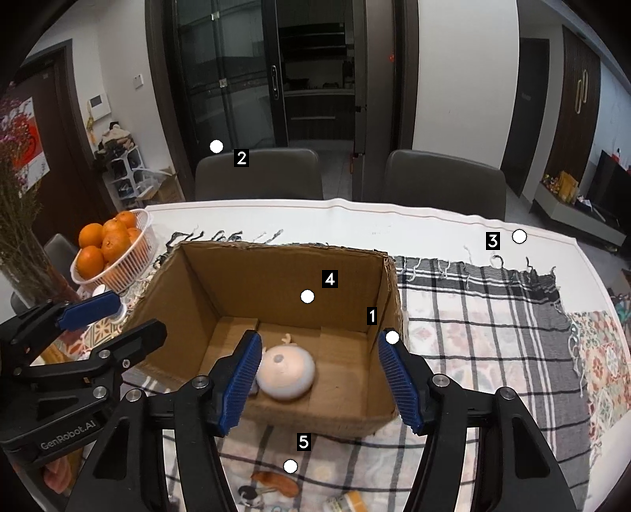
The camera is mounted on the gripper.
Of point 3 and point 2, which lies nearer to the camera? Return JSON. {"estimate": "point 3"}
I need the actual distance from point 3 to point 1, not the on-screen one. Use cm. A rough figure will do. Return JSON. {"estimate_cm": 61}
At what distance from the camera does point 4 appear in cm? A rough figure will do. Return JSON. {"estimate_cm": 28}
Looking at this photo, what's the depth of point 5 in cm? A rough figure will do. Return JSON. {"estimate_cm": 21}
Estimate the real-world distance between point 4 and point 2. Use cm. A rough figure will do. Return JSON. {"estimate_cm": 159}
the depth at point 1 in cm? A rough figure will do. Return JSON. {"estimate_cm": 11}
